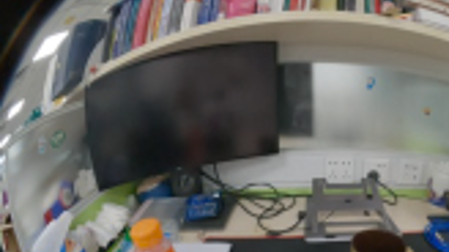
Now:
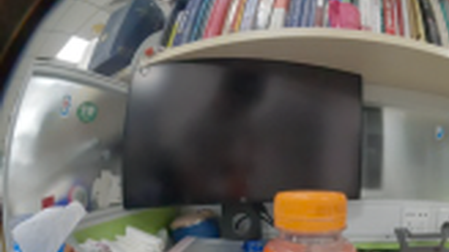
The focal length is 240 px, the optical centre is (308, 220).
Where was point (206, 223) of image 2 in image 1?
[162, 185]
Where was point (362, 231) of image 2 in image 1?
[288, 178]
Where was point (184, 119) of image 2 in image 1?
[128, 115]
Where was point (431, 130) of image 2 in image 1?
[364, 81]
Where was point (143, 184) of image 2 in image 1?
[109, 170]
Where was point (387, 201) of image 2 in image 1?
[311, 152]
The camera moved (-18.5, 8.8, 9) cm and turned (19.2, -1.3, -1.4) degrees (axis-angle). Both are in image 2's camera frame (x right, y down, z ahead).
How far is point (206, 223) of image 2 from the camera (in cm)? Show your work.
Match in image 1: (162, 185)
Lens distortion: too large to triangulate
Depth ≈ 54.3 cm
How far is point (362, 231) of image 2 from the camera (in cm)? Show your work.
Match in image 1: (288, 178)
Lens distortion: small
With the camera's turn undone = (288, 178) rotated by (-19.2, 1.3, 1.4) degrees = (294, 259)
Disparity in x = 294 − 362 = -68 px
Pixels from centre = 294 − 308 = -14 px
Depth = (focal length × move right − pixels from centre × move ahead) / disparity = (240 × (-18.5) − (-14) × 9) / (-68) = (-4440 − (-126)) / (-68) = -4314 / (-68) = 63.4 cm
